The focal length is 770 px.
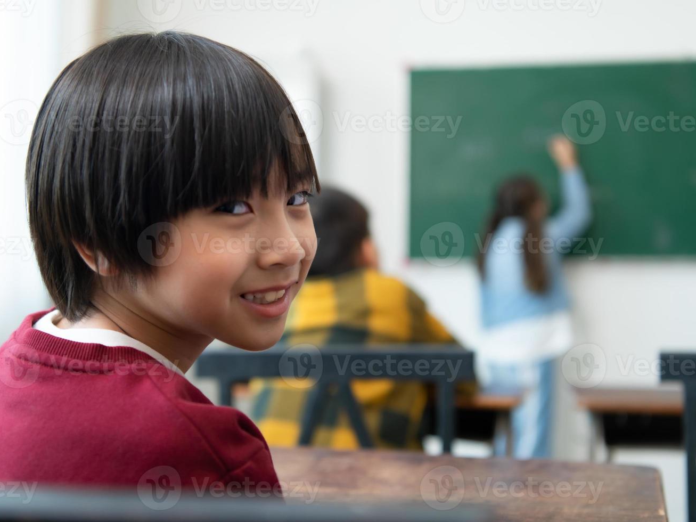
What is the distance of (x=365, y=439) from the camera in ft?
4.61

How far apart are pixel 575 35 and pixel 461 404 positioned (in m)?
2.58

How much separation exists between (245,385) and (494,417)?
1.00 m

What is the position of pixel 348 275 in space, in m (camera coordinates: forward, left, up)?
(2.22, 0.00, -0.04)

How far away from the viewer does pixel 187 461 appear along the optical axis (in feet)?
1.86

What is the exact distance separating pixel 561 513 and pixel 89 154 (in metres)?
0.62

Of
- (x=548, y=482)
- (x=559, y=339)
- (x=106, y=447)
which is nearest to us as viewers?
(x=106, y=447)

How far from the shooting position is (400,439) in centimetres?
209

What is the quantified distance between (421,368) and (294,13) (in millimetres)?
3466

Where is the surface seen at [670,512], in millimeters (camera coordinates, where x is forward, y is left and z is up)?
(3878, -1610, -1253)

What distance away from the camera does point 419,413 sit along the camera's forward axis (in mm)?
2163

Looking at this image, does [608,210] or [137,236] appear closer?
[137,236]

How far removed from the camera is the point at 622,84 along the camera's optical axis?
4200 mm

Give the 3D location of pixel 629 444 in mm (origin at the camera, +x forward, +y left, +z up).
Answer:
(2901, -1050, -685)

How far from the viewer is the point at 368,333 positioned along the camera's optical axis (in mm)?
2149

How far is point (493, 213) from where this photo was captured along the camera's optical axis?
413 cm

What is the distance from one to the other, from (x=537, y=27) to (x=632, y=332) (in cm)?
175

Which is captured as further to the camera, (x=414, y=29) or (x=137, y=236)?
(x=414, y=29)

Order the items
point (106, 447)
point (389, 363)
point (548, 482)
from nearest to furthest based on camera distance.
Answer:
point (106, 447), point (548, 482), point (389, 363)

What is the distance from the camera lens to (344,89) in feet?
14.5

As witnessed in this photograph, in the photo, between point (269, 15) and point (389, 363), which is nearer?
point (389, 363)

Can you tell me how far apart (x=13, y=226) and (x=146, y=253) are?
283 centimetres

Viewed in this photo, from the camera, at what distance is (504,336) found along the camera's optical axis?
4.03 meters
